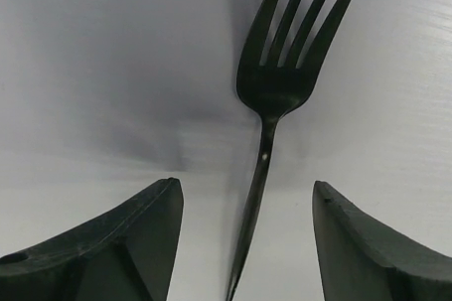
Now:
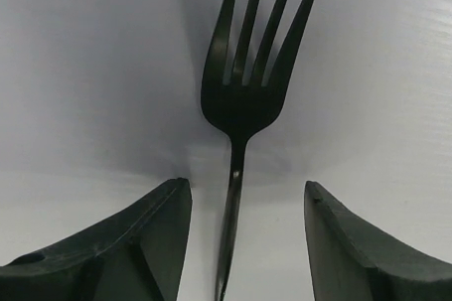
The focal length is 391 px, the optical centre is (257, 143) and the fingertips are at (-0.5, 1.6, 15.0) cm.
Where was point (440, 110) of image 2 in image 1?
[447, 104]
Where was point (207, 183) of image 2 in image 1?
[232, 166]
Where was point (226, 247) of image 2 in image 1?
[246, 235]
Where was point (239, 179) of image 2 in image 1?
[267, 161]
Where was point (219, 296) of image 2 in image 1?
[232, 285]
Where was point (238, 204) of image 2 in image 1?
[263, 187]
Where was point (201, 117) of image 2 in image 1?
[235, 97]
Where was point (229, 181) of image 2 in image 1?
[257, 164]
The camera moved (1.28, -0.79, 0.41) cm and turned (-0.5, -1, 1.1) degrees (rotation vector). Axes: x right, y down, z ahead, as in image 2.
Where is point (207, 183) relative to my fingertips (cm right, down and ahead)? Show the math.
Same point in image 1: (232, 166)
Lens distortion: small
Without the rotation = (232, 166) rotated by (0.5, 1, -1.1) degrees = (239, 163)
Disparity in x = 239 - 207 = 32 px
Pixels from centre = 239 - 257 = -18 px
Depth = (focal length × move right - pixels from centre × move ahead) / disparity = (391 × 1.28 - (-18) × 0.41) / 32 = (500.48 - (-7.38)) / 32 = 507.86 / 32 = 15.9 cm
Right of the camera = (x - centre x) × depth / focal length = (207 - 257) × 15.9 / 391 = -2.0 cm
Down from the camera = (y - centre y) × depth / focal length = (183 - 143) × 15.9 / 391 = 1.6 cm
Offset = (right, down, depth) - fingertips = (-2.0, 1.6, 15.9) - (-0.5, 1.6, 15.0) = (-1.5, 0.0, 0.9) cm
Between the fingers? maybe
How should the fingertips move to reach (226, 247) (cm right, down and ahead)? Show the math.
Same point in image 1: (246, 235)
Lens distortion: small
Without the rotation = (246, 235) rotated by (0.5, 1, -1.1) degrees = (255, 232)
Disparity in x = 255 - 226 = 29 px
Pixels from centre = 255 - 257 = -2 px
Depth = (focal length × move right - pixels from centre × move ahead) / disparity = (391 × 1.28 - (-2) × 0.41) / 29 = (500.48 - (-0.82)) / 29 = 501.3 / 29 = 17.3 cm
Right of the camera = (x - centre x) × depth / focal length = (226 - 257) × 17.3 / 391 = -1.4 cm
Down from the camera = (y - centre y) × depth / focal length = (247 - 143) × 17.3 / 391 = 4.6 cm
Offset = (right, down, depth) - fingertips = (-1.4, 4.6, 17.3) - (-0.5, 1.6, 15.0) = (-0.9, 3.0, 2.3) cm
Between the fingers? no
